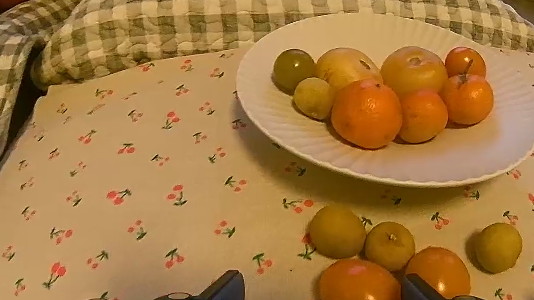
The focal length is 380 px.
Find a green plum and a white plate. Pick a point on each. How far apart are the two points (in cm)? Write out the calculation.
Green plum: pixel (293, 67), depth ≈ 23.4 cm
White plate: pixel (461, 156), depth ≈ 21.6 cm
Gap in the image plane ≈ 11.8 cm
Depth gap = 23.4 − 21.6 = 1.8 cm
Straight-line distance = √(gap in the image plane² + depth gap²) = √(11.8² + 1.8²) = 11.9 cm
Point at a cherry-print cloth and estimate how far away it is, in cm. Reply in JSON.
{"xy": [141, 183], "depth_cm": 22.3}
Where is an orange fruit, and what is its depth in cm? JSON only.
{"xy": [360, 295], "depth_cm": 15.5}
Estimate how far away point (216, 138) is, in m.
0.253
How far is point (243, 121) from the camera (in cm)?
26.5
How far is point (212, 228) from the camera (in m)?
0.203
